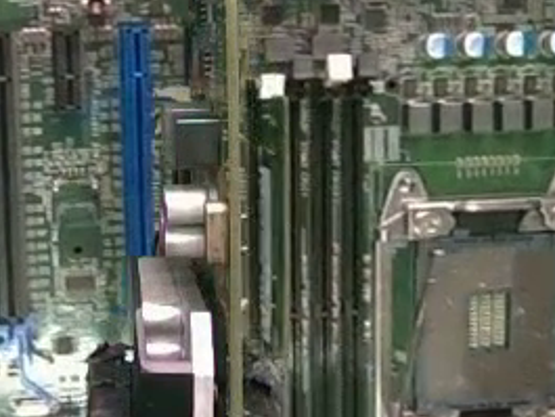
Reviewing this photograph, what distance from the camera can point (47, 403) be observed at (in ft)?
0.856

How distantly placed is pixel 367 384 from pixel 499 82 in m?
0.108

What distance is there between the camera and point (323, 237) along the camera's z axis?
0.272 m

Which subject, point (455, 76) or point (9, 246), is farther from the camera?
point (455, 76)

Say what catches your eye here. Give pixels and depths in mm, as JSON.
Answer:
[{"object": "motherboard", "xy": [65, 250], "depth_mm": 255}, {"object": "gpu", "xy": [176, 344], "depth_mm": 125}]

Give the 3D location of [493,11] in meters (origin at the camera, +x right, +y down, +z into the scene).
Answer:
(0.069, -0.064, 0.275)

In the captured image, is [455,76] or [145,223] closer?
[145,223]

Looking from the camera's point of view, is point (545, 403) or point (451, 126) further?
point (545, 403)

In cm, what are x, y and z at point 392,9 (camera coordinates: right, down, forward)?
(3.6, -6.4, 26.7)

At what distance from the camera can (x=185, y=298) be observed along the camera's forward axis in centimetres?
13.5

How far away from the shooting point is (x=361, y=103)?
26.3cm

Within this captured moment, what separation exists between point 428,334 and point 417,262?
25mm

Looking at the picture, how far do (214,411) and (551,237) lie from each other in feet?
0.626

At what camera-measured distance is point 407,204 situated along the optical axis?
0.912 feet

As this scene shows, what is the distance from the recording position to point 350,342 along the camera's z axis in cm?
28.1

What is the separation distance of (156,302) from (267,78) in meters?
0.123

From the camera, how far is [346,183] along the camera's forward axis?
27.1cm

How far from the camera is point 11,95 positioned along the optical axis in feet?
0.786
